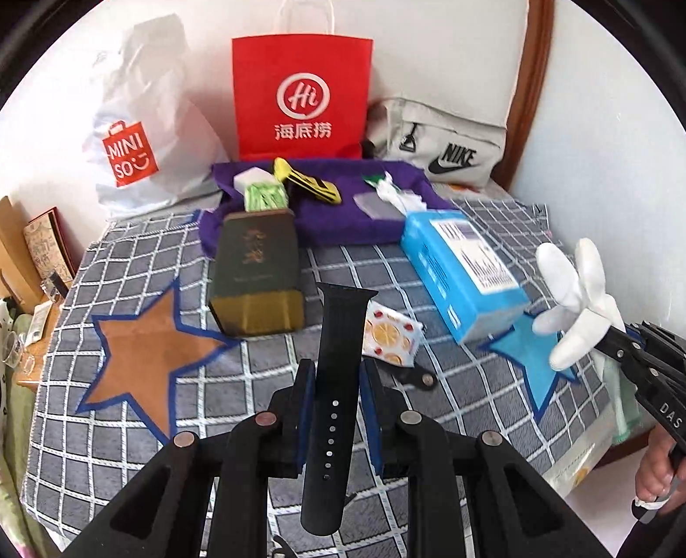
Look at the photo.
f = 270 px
At what distance from the camera does the surface at (475, 206) appear (centimeters)? Roughly is fine. -> 48 centimeters
Distance of the surface at (414, 125) from the lens (centimeters)? Roughly is fine. -> 45 centimeters
Tell me which of the surface at (174, 307) and the surface at (249, 99) sits nearer to the lens. -> the surface at (174, 307)
Give me the depth of the surface at (435, 229). Answer in centimeters. Roughly is fine. -> 29 centimeters
Guess how far the surface at (282, 349) is from the lens. Answer in centimeters. Roughly is fine. -> 23 centimeters
Give an estimate of the distance between the surface at (435, 229) and the surface at (249, 99). Answer in centimeters. Roughly is fine. -> 35 centimeters
